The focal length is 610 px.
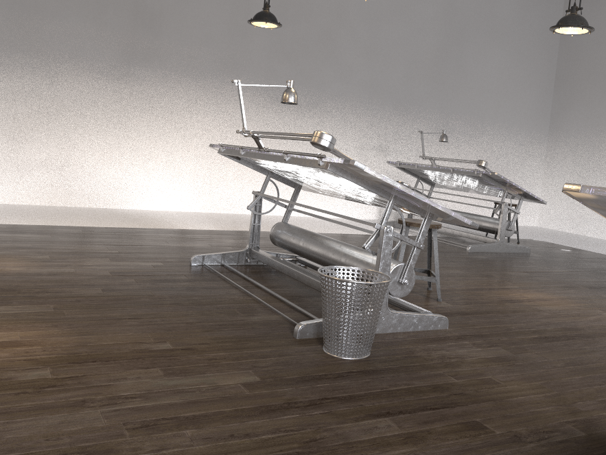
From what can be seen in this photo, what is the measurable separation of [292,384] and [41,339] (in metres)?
1.12

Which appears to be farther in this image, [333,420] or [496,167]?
[496,167]

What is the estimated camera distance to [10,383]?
223 centimetres

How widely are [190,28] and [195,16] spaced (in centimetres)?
18

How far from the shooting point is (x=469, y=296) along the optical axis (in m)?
4.44

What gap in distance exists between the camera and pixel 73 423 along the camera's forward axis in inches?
78.1

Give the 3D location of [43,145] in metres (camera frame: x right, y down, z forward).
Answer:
(-2.99, -0.94, 7.00)

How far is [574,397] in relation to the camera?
8.65 feet

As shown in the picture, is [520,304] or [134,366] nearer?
[134,366]

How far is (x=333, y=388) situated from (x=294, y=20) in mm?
6698

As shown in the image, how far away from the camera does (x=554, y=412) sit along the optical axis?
2.46 m

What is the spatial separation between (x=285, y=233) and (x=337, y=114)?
15.0 ft

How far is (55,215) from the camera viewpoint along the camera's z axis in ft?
21.1

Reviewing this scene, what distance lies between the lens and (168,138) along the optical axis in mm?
7656

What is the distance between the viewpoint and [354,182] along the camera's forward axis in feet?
10.3

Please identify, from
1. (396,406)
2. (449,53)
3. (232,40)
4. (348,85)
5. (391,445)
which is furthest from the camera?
(449,53)

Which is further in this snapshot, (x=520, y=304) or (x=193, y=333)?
(x=520, y=304)

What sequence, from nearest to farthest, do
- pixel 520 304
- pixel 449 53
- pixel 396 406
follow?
pixel 396 406
pixel 520 304
pixel 449 53

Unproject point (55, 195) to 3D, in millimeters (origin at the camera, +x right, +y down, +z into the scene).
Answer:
(-2891, -381, 7156)

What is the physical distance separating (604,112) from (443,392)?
8.89 metres

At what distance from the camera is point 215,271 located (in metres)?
4.37

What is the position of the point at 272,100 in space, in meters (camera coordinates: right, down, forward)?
(-0.42, -1.74, 8.22)

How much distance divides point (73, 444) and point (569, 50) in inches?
424
